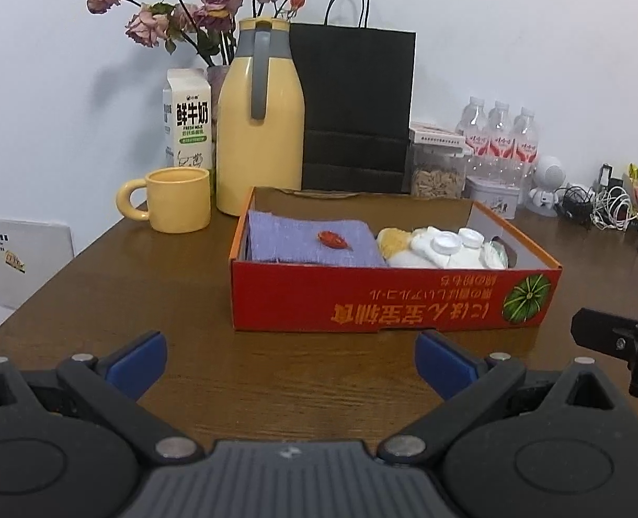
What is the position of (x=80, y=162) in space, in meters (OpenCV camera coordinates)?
(-0.589, -0.235, 0.818)

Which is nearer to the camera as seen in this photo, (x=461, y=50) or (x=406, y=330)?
(x=406, y=330)

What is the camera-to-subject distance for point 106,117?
0.77m

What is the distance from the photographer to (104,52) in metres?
0.70

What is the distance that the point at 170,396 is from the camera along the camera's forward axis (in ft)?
0.86

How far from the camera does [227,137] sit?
0.56 m

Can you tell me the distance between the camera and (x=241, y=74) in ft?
1.70

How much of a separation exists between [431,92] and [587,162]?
17.78 inches

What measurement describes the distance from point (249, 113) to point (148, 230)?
22.4cm

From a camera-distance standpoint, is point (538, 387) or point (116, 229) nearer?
point (538, 387)

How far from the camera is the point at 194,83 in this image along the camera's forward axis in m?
0.60

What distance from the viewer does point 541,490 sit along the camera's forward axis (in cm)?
4.6

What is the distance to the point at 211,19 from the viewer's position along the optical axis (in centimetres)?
51.7

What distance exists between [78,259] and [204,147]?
31.3 cm

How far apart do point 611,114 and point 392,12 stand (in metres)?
0.61

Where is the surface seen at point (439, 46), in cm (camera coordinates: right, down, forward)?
(25.8, -43.4, 69.8)

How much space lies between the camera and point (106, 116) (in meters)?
0.77

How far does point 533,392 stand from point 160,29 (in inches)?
26.12

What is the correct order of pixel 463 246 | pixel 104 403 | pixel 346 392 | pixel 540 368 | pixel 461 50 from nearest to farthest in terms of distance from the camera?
pixel 104 403 → pixel 346 392 → pixel 540 368 → pixel 463 246 → pixel 461 50

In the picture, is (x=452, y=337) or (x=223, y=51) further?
(x=223, y=51)

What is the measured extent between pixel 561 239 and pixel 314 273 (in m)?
0.57

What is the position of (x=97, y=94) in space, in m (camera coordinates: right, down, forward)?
(-0.513, -0.381, 0.746)

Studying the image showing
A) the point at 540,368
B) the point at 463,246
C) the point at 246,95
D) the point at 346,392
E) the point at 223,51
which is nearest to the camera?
the point at 346,392
